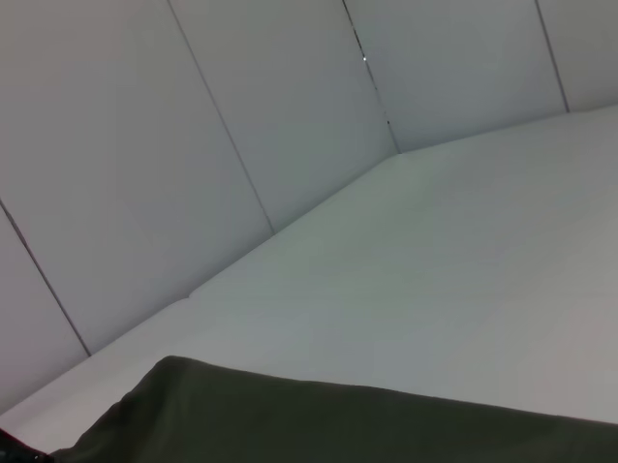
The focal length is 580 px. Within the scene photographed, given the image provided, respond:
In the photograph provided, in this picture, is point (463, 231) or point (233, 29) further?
point (233, 29)

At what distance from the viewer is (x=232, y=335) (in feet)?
2.263

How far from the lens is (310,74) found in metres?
1.178

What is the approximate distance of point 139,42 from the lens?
3.128 ft

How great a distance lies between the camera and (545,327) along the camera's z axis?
43.5 centimetres

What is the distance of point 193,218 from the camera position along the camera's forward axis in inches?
39.06

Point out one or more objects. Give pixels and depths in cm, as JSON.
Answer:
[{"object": "shirt", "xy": [291, 425], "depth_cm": 45.2}]

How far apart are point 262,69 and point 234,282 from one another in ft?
1.434

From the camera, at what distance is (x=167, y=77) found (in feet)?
3.212

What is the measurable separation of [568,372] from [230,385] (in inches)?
11.63

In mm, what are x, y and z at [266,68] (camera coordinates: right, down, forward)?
(-79, -308, 1112)

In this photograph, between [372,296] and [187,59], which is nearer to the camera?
[372,296]

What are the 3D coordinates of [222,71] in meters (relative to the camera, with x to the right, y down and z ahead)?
(-0.154, -0.285, 1.049)

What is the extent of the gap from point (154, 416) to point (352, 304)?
0.740ft

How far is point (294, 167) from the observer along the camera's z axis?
1142 millimetres

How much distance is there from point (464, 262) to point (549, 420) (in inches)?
11.09

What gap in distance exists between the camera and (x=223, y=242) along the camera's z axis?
102.7 cm

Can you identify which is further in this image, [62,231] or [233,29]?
[233,29]
